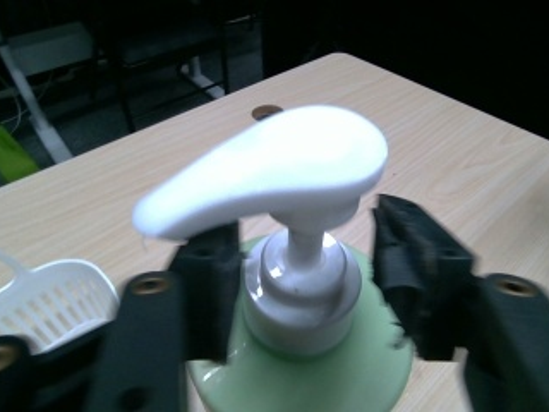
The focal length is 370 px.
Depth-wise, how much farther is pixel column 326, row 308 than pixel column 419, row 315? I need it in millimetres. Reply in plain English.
43 millimeters.
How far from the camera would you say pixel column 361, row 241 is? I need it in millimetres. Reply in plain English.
Its depth is about 385 millimeters.
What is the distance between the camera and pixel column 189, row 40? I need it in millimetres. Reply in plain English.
Maybe 1278 millimeters.
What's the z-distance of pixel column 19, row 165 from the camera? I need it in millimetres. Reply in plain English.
I'd say 1237 millimeters.
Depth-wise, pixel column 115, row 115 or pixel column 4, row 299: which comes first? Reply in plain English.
The closer one is pixel column 4, row 299.
